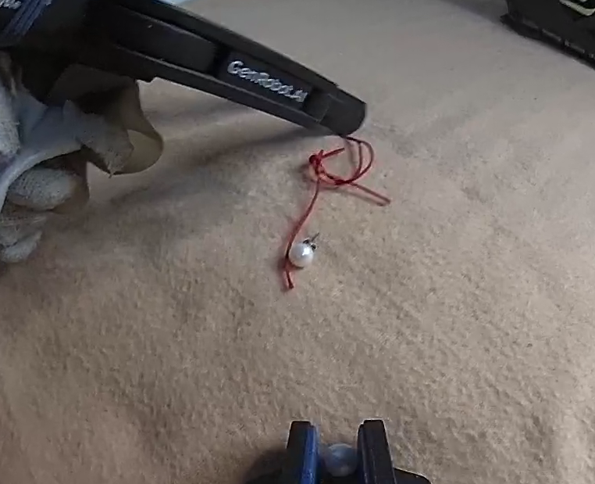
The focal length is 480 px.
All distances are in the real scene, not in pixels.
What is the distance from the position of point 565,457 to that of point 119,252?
171 mm

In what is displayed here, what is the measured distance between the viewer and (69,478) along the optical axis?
118 mm

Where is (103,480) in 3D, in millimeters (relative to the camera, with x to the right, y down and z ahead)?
(-57, 66, 117)

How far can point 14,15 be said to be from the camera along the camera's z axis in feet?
0.303

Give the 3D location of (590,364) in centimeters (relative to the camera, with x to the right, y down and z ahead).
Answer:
(9.1, 3.6, 12.6)

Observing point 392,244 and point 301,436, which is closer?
point 301,436

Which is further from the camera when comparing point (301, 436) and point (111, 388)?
point (111, 388)

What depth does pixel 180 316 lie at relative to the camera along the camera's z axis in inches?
6.15

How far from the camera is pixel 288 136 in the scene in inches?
8.86

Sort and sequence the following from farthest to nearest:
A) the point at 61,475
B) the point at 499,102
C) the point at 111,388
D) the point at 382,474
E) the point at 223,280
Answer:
the point at 499,102 → the point at 223,280 → the point at 111,388 → the point at 61,475 → the point at 382,474

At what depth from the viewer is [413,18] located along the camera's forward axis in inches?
13.63

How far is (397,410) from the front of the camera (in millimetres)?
124

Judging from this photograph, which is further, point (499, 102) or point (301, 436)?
point (499, 102)

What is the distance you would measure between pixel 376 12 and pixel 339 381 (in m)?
0.324

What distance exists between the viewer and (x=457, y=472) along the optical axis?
109 millimetres

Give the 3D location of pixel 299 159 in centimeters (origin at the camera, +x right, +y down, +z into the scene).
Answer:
(0.1, -3.6, 21.1)

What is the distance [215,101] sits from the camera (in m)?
0.259

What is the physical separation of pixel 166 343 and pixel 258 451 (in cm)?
4.9

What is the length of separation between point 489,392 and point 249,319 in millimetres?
78

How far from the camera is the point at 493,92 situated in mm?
252

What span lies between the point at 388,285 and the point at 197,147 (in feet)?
0.396

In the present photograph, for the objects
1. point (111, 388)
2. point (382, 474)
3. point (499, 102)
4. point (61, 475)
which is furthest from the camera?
point (499, 102)

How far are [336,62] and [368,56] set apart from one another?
2.2 centimetres
